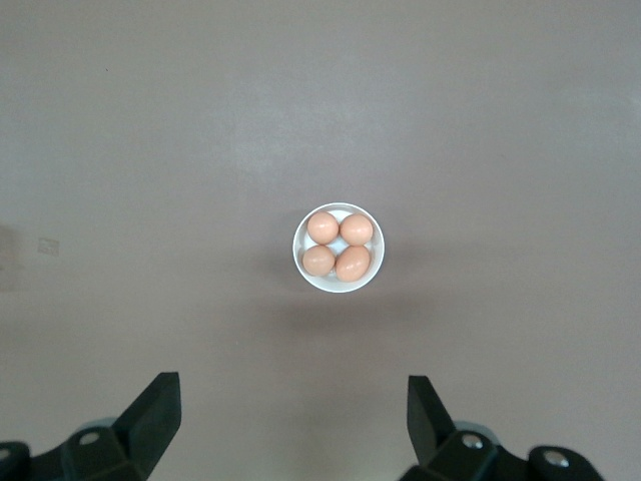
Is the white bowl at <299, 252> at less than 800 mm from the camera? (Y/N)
Y
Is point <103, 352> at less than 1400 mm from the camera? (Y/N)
Y
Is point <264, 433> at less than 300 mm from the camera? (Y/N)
N
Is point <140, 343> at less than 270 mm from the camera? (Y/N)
N
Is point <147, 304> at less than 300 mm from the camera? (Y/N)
N
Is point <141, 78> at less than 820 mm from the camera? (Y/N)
Y
